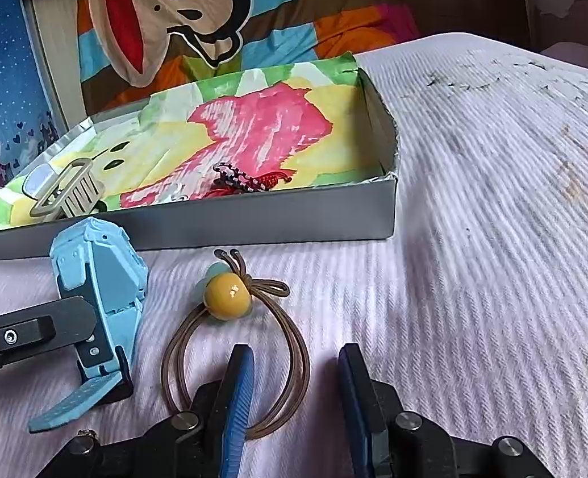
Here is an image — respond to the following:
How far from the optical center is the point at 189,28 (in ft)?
3.683

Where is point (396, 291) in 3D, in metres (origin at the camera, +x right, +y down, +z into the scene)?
(0.040, 0.020, 0.132)

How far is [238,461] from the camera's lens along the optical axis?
7.3 cm

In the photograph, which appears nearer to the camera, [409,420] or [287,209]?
[409,420]

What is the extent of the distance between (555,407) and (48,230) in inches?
10.15

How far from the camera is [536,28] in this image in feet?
3.484

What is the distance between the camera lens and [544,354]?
83 millimetres

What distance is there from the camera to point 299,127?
288 millimetres

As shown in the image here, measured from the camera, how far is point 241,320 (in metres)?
0.129

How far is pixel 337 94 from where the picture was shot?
0.312 meters

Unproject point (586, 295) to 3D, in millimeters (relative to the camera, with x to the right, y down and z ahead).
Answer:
(104, 18, 91)

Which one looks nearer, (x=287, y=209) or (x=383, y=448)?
(x=383, y=448)

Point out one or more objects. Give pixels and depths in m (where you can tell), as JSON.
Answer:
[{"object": "brown hair tie", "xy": [180, 354]}, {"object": "yellow bead", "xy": [225, 294], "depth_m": 0.123}, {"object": "watch", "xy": [100, 270], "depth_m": 0.134}]

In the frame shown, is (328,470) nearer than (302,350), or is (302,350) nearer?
(328,470)

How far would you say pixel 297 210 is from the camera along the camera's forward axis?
0.159 m

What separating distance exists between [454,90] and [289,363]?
0.273m

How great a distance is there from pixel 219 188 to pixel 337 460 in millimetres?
178

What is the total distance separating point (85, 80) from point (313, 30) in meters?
0.909
